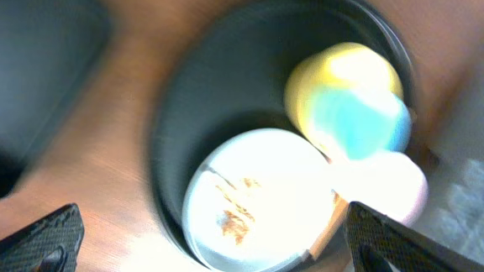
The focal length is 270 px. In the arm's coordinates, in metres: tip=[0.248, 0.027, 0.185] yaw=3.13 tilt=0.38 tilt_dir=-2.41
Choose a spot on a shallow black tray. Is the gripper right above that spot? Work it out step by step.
Shallow black tray: pixel (221, 102)
Going straight down, the gripper lands at: (161, 117)
Error right in the picture ≈ 0.065 m
Error up in the picture ≈ 0.013 m
Picture right, in the arm's axes = (cos(yaw), sin(yaw)) = (cos(3.13), sin(3.13)) = (-1.000, 0.012)
Picture up, in the arm's axes = (-sin(yaw), cos(yaw)) = (-0.012, -1.000)
Move = error right × picture right + error up × picture up = 0.065 × (-1.000, 0.012) + 0.013 × (-0.012, -1.000) = (-0.065, -0.012) m
Goal = tip + move = (0.248, 0.027) + (-0.065, -0.012) = (0.183, 0.015) m
Length of the move = √((-0.065)² + (-0.012)²) = 0.066 m
Lined up (within 0.02 m)? 0.066 ≥ 0.02, so no
